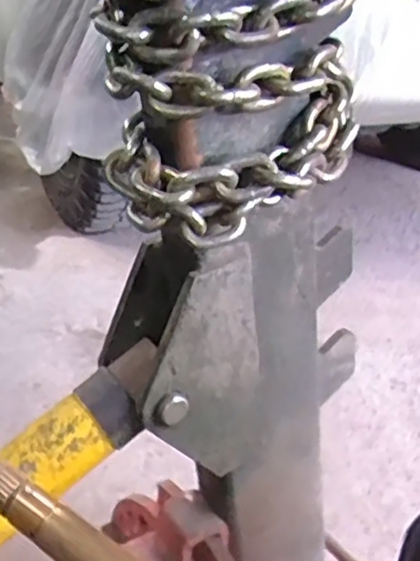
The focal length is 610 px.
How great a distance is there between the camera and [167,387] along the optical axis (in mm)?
467

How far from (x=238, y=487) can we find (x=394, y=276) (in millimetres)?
1291

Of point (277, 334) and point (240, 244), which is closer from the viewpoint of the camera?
point (240, 244)

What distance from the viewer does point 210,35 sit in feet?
1.20

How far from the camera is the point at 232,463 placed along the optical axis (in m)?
0.53

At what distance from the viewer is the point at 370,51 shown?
4.062 ft

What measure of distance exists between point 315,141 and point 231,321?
0.15 m

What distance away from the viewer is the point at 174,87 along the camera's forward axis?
1.258 ft

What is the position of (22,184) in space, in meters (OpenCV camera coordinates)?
(-0.699, -0.356, 2.219)

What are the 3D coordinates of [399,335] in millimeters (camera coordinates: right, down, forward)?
(451, 129, 1529)

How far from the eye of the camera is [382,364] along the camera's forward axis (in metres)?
1.40

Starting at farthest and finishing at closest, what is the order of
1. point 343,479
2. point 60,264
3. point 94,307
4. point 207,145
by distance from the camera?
point 60,264
point 94,307
point 343,479
point 207,145

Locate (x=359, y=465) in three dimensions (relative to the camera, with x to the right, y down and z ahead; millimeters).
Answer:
(268, 332, 1172)

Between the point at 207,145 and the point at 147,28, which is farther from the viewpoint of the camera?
the point at 207,145

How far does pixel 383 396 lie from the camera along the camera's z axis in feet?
4.36

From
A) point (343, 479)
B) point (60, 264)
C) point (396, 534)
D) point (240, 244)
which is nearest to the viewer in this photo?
point (240, 244)

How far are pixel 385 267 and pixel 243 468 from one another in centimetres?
134.3

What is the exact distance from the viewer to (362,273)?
1779 mm

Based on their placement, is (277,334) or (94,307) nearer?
(277,334)

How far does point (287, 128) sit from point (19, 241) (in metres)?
1.55

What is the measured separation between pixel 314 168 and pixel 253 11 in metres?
0.12

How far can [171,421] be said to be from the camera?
471mm

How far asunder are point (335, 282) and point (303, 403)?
0.12 metres
